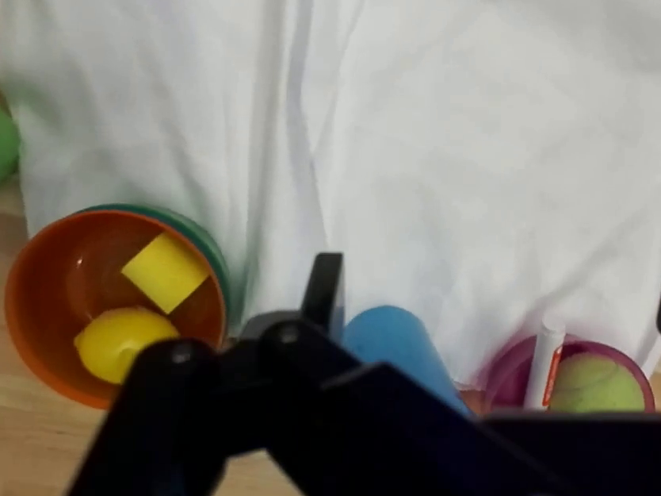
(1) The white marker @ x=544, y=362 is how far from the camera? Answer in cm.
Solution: ~41.4 centimeters.
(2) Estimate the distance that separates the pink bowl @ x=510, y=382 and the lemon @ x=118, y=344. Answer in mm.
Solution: ~260 millimeters.
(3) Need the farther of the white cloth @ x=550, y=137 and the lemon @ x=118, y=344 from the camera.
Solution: The white cloth.
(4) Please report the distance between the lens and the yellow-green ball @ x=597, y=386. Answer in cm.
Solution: ~39.0 centimeters.
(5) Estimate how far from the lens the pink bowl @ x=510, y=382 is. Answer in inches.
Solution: ~16.6 inches.
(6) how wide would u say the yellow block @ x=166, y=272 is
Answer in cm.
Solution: ~3.7 centimeters.
